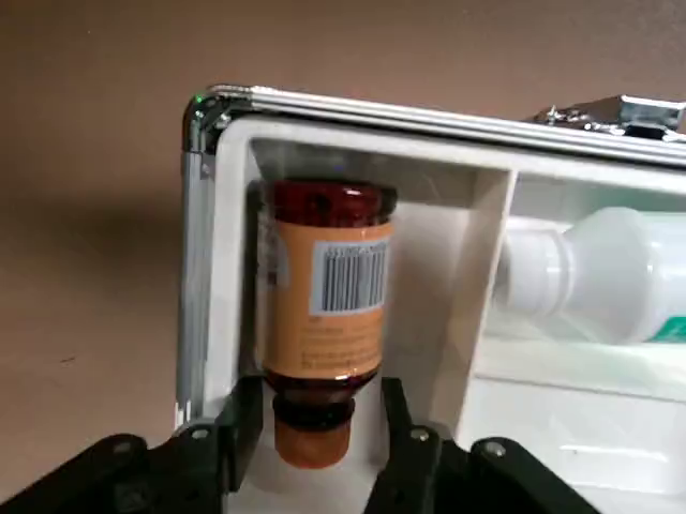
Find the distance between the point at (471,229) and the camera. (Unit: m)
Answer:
about 0.15 m
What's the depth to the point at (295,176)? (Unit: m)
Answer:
about 0.14 m
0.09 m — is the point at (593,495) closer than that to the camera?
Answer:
no
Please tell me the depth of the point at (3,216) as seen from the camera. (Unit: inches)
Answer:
about 9 in
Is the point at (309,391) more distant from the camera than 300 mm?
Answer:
no
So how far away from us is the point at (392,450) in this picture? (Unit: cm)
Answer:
about 11 cm
